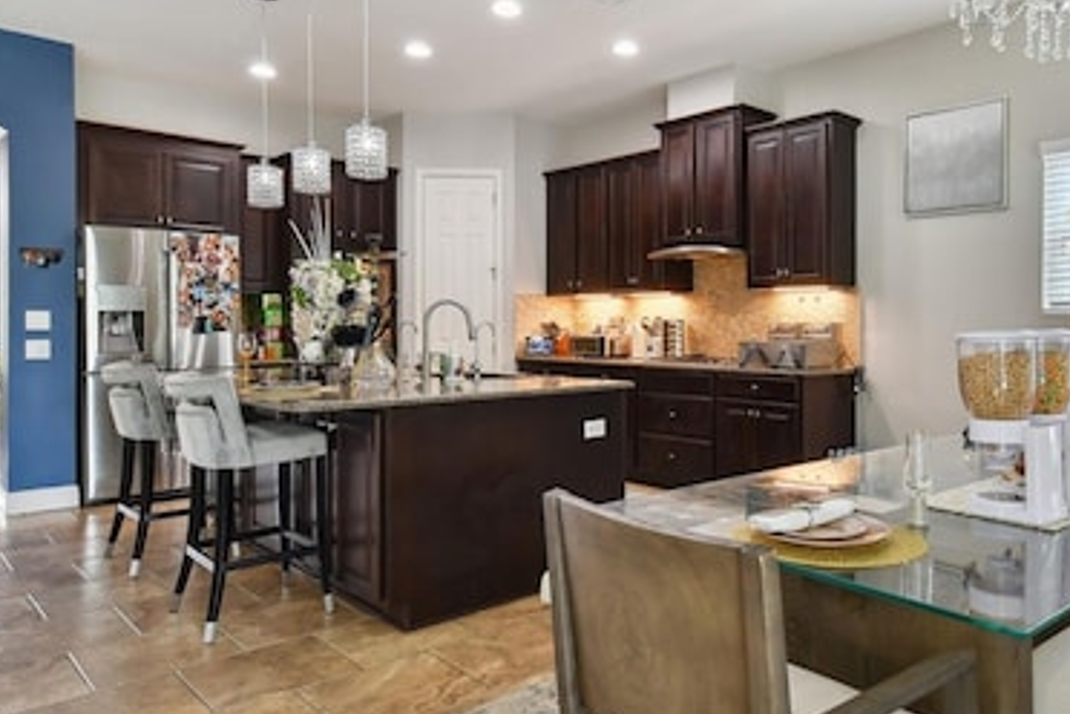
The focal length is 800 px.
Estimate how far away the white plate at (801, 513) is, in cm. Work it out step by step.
Edges: (751, 527), (855, 502)
True span ≈ 21.6 cm
Span in pixels = √((855 - 751)² + (527 - 502)²) = 107 px
Distance = focal length · true span / span in pixels = 800 · 21.6 / 107 = 161.5 cm
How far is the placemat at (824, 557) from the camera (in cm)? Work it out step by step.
Edges: (751, 541), (925, 538)
True span ≈ 32.2 cm
Span in pixels = √((925 - 751)² + (541 - 538)²) = 174 px
Distance = focal length · true span / span in pixels = 800 · 32.2 / 174 = 148.0 cm
